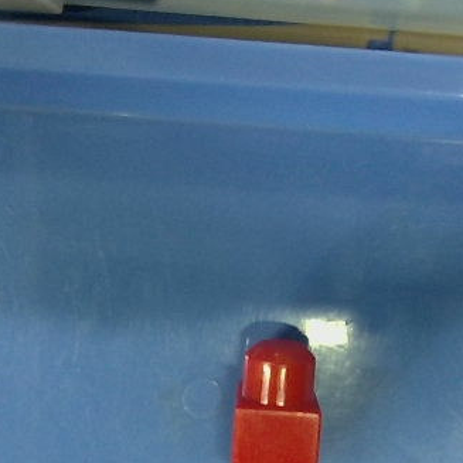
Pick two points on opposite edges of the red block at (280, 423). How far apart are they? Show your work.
True size: about 3.0 cm
Edge pixels: (234, 420), (320, 426)
Size in the image = sqrt((320 - 234)^2 + (426 - 420)^2) = 86 px
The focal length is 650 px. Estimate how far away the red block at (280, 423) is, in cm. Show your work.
Distance = focal length * true size / size in the image = 650 * 3.0 / 86 = 22.7 cm
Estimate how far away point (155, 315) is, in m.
0.256
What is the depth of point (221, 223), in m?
0.251
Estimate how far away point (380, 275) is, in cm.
25.5
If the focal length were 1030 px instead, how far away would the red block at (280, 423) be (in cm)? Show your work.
Distance = focal length * true size / size in the image = 1030 * 3.0 / 86 = 35.9 cm
